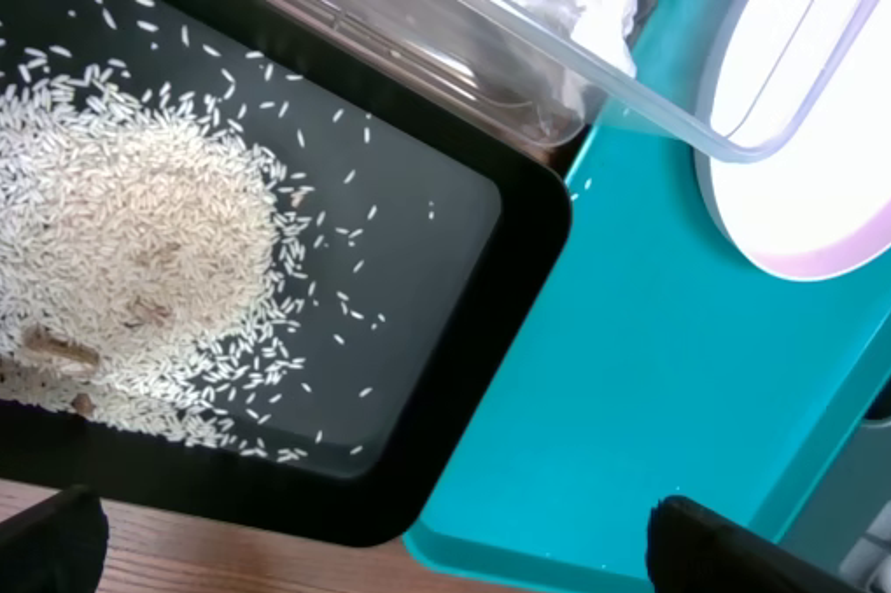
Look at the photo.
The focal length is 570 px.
Operator: Where along the depth axis is the black tray @ 454,279, counting from the camera?
Robot: 0.274 m
Operator: Should the jaws be shifted right to match up with the teal tray @ 695,369? Return a boolean.
Robot: True
Operator: For the black tray @ 454,279, what's the left/right correction for the gripper?
Robot: Right by 0.036 m
Operator: Tell me how far into the scene the teal tray @ 695,369 sits, measured from the camera.
Robot: 0.342 m
